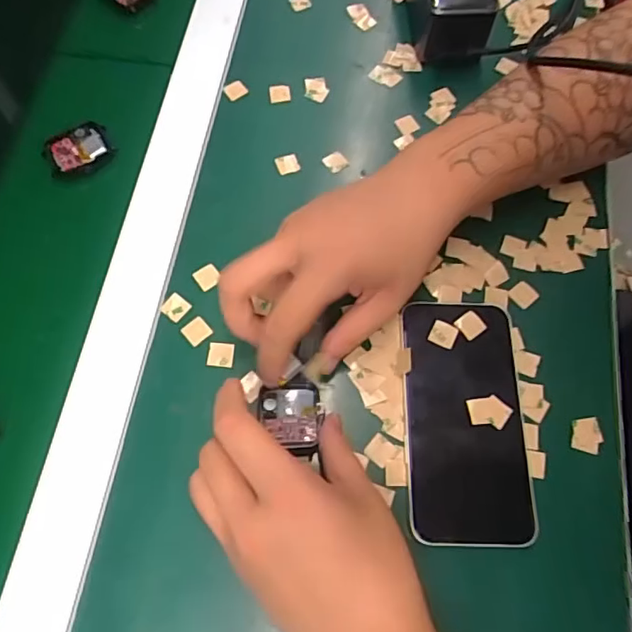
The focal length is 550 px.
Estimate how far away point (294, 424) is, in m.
0.322
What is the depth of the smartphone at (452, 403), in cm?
33.1
